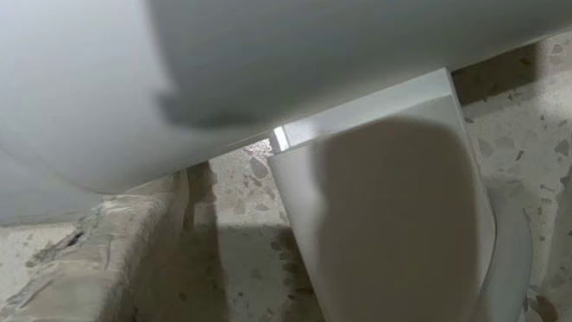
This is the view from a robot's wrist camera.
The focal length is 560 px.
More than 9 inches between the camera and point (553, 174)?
no

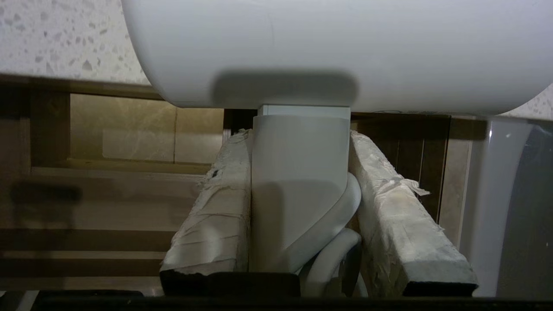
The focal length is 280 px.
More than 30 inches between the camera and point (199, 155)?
yes

